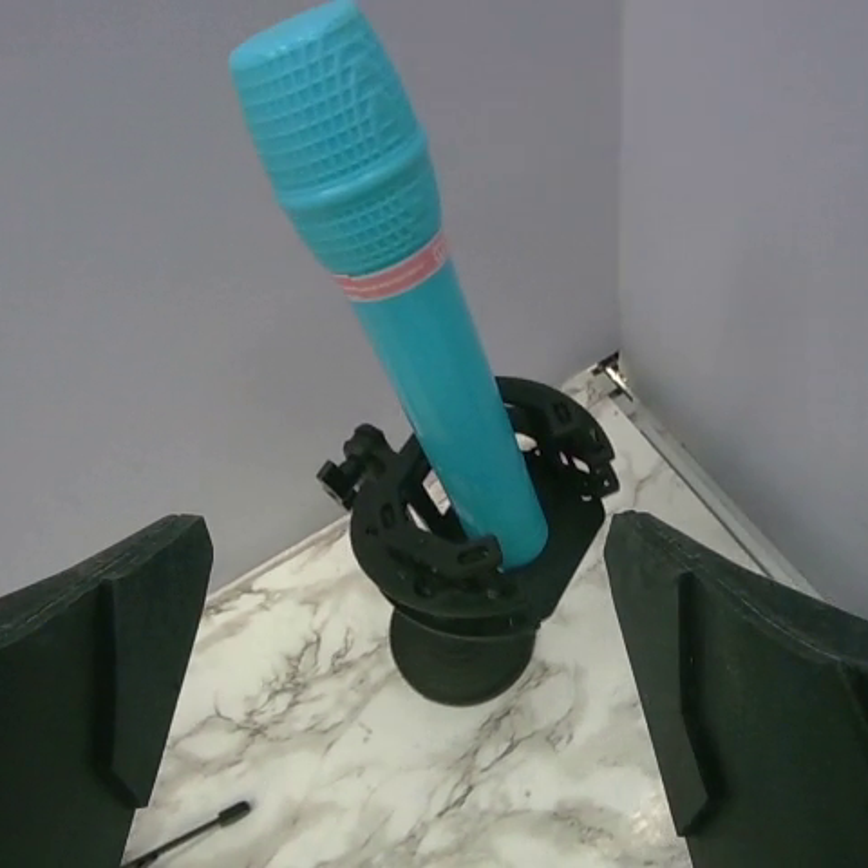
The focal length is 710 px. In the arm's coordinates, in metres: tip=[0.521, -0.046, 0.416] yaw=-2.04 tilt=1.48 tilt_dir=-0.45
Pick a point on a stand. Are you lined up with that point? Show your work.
Stand: at (469, 615)
Spot straight below the gripper: (559, 799)
Offset right in the image ≈ -0.006 m
Offset up in the image ≈ 0.024 m
Image right, in the arm's axes = (cos(yaw), sin(yaw)) = (cos(-2.04), sin(-2.04)) = (-0.452, -0.892)
Image up, in the arm's axes = (-sin(yaw), cos(yaw)) = (0.892, -0.452)
Move = offset right * image right + offset up * image up = -0.006 * (-0.452, -0.892) + 0.024 * (0.892, -0.452) = (0.024, -0.005) m
Goal = tip + move = (0.521, -0.046) + (0.024, -0.005) = (0.545, -0.051) m
Length of the move = sqrt(0.024^2 + (-0.005)^2) = 0.025 m
Lined up (within 0.02 m)? 0.025 >= 0.02, so no
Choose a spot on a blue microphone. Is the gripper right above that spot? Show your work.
Blue microphone: at (340, 140)
Spot straight below the gripper: (559, 799)
Offset right in the image ≈ -0.007 m
Offset up in the image ≈ 0.086 m
Image right, in the arm's axes = (cos(yaw), sin(yaw)) = (cos(-2.04), sin(-2.04)) = (-0.452, -0.892)
Image up, in the arm's axes = (-sin(yaw), cos(yaw)) = (0.892, -0.452)
Move = offset right * image right + offset up * image up = -0.007 * (-0.452, -0.892) + 0.086 * (0.892, -0.452) = (0.080, -0.033) m
Goal = tip + move = (0.521, -0.046) + (0.080, -0.033) = (0.601, -0.079) m
Length of the move = sqrt(0.080^2 + (-0.033)^2) = 0.087 m
Lined up (within 0.02 m)? 0.087 >= 0.02, so no
